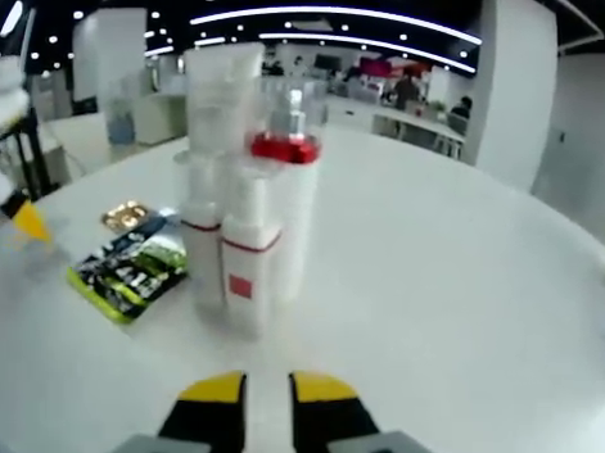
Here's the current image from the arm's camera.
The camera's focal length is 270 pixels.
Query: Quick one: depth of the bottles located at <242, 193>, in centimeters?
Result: 13.0 cm.
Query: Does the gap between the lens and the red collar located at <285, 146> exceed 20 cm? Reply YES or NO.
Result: NO.
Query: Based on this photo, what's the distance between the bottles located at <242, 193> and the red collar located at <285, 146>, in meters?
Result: 0.039 m.
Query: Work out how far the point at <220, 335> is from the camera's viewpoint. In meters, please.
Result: 0.179 m.
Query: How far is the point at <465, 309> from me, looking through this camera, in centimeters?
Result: 23.0 cm.
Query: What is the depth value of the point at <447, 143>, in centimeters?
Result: 262.8 cm.
